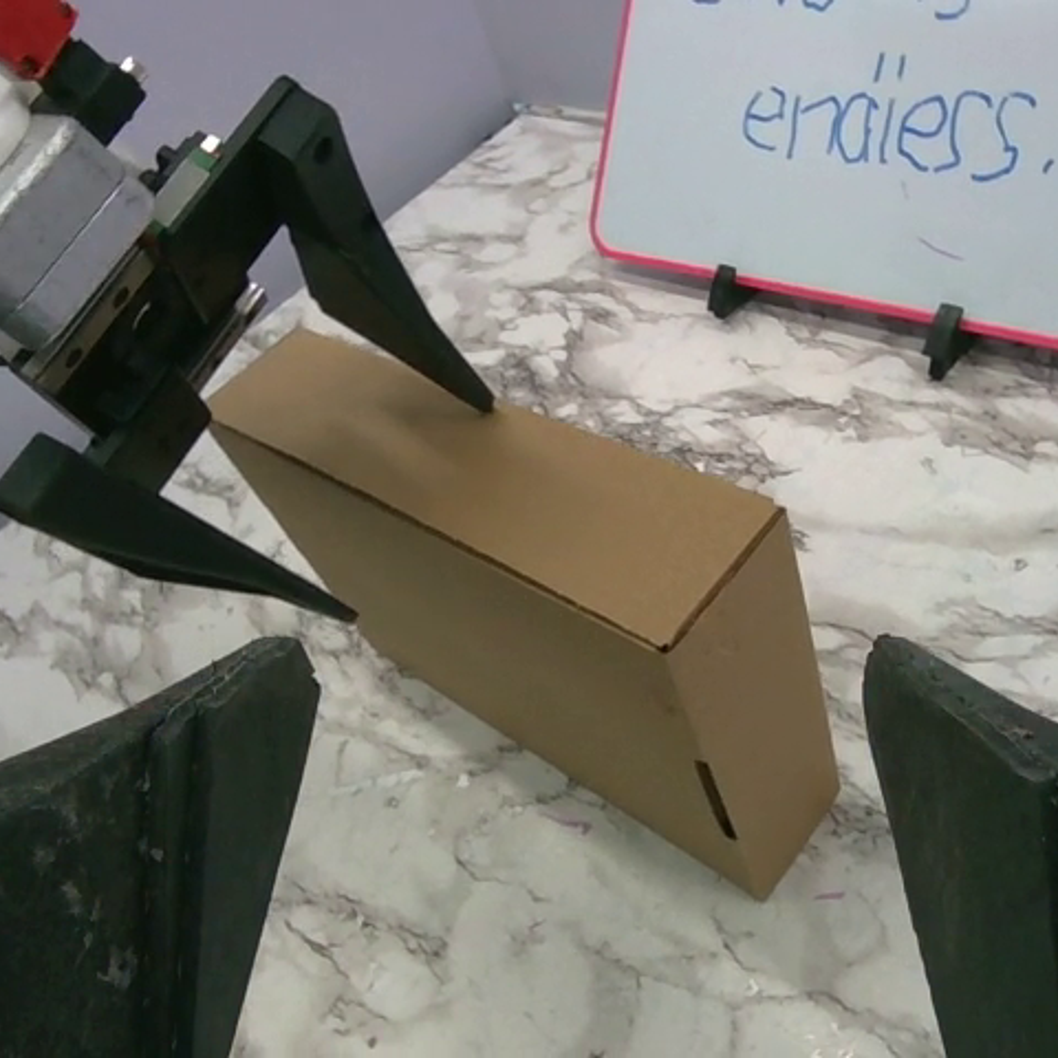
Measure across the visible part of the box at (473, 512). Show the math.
Real size ~ 27.9 cm
Opposite edges: (250, 369), (832, 743)
Apparent size = sqrt((832 - 250)**2 + (743 - 369)**2) = 692 px
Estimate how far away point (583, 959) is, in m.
0.396
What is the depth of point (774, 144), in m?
0.595
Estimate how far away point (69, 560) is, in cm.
67.3
